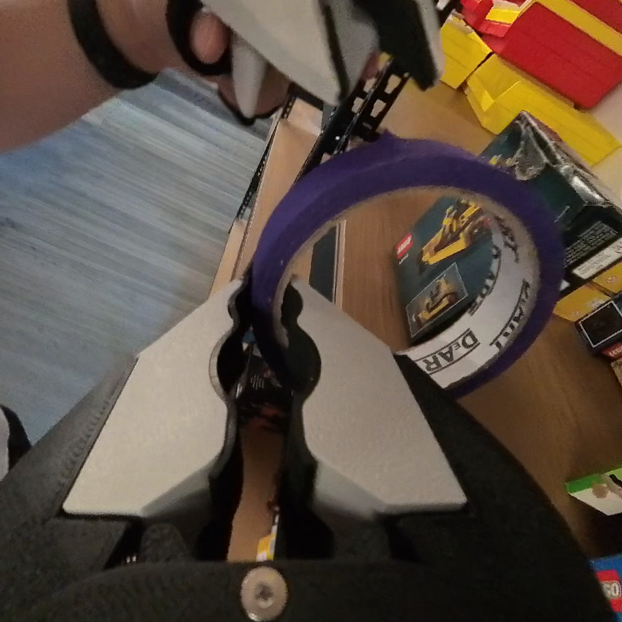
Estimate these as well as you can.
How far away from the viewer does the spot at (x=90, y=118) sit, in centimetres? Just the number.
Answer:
220
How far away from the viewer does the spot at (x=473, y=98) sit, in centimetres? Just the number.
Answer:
101
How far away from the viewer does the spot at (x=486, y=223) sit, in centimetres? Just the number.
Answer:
29
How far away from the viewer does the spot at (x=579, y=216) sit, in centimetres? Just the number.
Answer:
23
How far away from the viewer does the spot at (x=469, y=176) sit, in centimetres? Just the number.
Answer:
11
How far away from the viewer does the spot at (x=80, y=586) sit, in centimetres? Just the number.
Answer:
5
